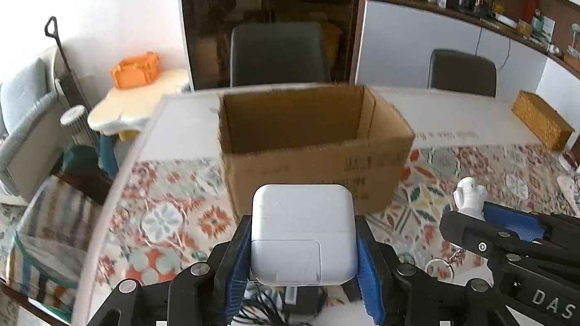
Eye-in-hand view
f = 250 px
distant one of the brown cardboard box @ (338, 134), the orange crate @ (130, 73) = The orange crate.
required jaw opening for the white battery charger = 4.3 centimetres.
